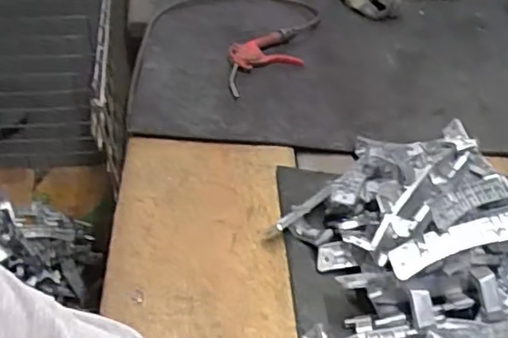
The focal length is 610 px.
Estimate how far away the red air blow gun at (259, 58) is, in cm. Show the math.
Endpoints: (231, 94), (300, 58)
Physical span ≈ 13.0 cm
Apparent span = √((300 - 231)² + (94 - 58)²) = 78 px
Distance from the camera = focal length × physical span / apparent span = 610 × 13.0 / 78 = 101.7 cm
